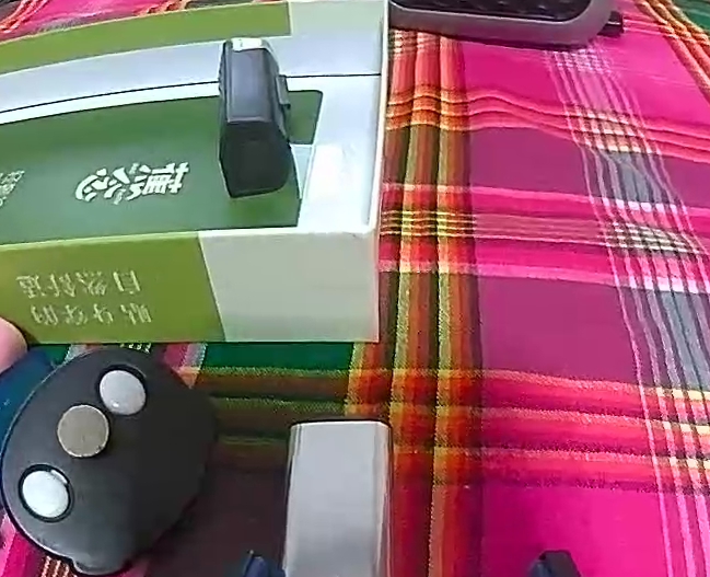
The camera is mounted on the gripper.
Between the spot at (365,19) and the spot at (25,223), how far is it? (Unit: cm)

14.4 cm

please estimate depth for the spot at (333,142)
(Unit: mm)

227 mm

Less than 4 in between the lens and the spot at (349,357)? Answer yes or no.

No

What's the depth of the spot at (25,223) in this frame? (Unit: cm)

20.7 cm

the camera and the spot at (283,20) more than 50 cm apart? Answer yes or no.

No

